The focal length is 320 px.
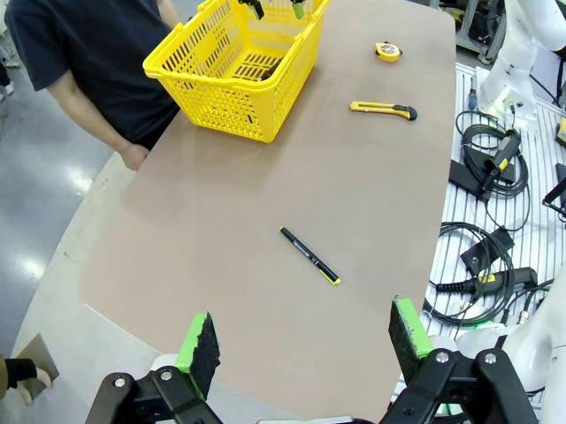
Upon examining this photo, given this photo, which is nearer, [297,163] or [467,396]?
[467,396]

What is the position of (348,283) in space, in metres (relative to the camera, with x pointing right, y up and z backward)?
(0.106, -0.111, -0.494)

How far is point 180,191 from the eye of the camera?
0.591 metres

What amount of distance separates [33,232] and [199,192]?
1839mm

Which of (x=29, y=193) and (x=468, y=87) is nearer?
(x=468, y=87)

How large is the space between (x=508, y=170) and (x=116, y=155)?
6.522 ft

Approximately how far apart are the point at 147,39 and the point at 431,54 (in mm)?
738

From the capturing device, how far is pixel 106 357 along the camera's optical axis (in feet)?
4.172

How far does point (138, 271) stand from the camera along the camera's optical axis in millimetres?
530

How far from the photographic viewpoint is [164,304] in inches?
19.74

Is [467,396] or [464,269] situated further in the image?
[464,269]

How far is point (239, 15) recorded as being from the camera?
2.160 ft

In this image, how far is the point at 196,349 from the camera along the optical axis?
11.1cm

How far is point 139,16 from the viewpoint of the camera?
61.8cm

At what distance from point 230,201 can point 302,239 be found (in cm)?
14.8

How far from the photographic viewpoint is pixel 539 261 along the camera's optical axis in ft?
1.987

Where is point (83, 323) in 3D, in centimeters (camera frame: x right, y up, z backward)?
(-101.0, -55.7, -134.6)

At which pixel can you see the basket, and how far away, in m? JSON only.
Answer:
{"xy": [240, 98], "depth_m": 0.490}
